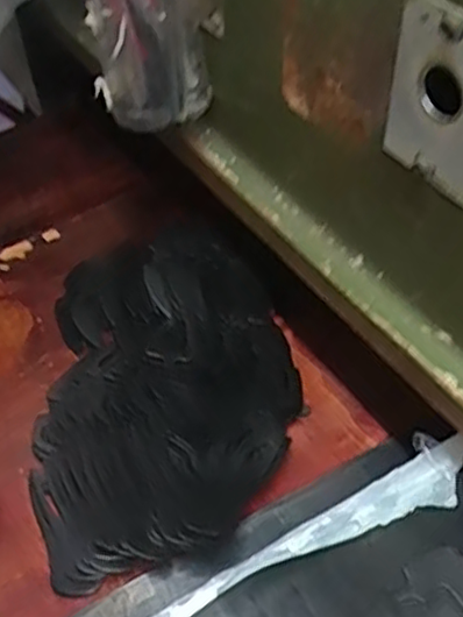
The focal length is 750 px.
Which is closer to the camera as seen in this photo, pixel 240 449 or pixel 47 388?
pixel 240 449

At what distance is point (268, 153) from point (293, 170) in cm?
2.6

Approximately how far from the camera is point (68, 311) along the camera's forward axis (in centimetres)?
60.5

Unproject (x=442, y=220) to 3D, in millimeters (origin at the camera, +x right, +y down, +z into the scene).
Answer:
(109, -45, 389)

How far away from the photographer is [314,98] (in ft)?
1.427

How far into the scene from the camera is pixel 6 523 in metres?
0.486

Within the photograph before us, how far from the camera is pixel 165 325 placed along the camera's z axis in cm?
54.3

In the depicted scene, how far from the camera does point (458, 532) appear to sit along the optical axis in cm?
42.4

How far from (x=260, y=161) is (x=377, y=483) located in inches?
8.93

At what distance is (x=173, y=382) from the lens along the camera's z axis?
0.512 meters

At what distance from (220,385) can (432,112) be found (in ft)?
0.780

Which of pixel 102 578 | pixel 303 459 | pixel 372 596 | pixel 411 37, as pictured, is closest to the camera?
pixel 411 37

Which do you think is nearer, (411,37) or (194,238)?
(411,37)

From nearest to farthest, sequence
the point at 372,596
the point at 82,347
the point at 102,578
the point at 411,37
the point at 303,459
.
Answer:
the point at 411,37
the point at 372,596
the point at 102,578
the point at 303,459
the point at 82,347

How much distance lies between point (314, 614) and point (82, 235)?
1.301ft

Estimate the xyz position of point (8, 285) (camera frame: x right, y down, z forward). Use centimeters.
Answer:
(-18.8, -1.9, 63.0)

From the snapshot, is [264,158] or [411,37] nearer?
[411,37]

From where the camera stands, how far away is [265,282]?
60.1cm

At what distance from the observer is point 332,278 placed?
1.541 feet

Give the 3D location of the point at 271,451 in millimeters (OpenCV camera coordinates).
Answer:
(25, 91, 488)

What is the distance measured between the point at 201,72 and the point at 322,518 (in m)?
0.308

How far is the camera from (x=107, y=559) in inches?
18.00

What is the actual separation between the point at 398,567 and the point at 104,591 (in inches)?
6.84
